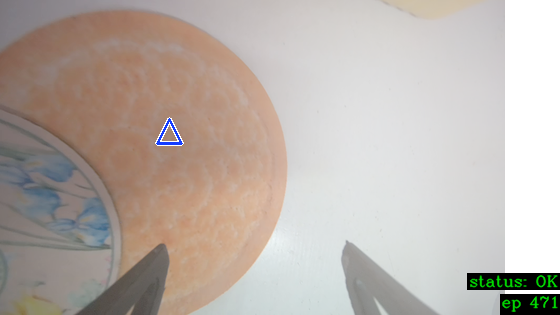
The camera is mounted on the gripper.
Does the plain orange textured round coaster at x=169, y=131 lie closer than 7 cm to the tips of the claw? No.
